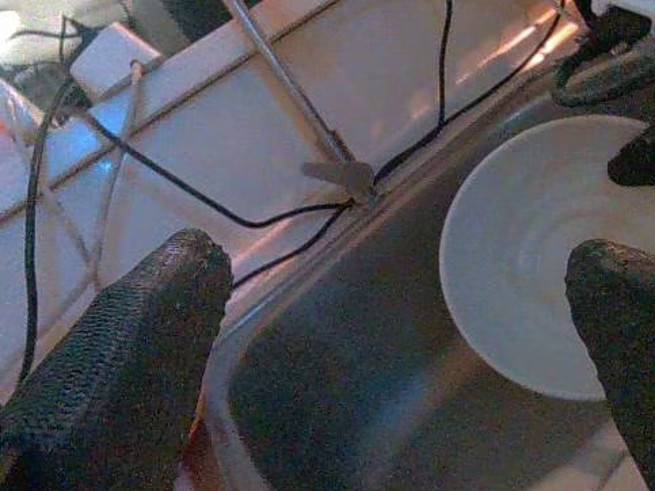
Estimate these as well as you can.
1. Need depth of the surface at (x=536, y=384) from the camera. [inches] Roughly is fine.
About 12 inches
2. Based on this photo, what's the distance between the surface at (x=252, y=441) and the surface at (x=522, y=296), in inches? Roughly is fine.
About 8 inches
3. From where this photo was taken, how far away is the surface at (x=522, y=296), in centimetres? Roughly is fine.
About 34 centimetres
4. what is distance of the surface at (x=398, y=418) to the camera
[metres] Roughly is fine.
About 0.51 metres
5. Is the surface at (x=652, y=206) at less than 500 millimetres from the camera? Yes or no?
Yes
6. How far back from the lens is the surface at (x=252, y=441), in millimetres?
About 368 millimetres
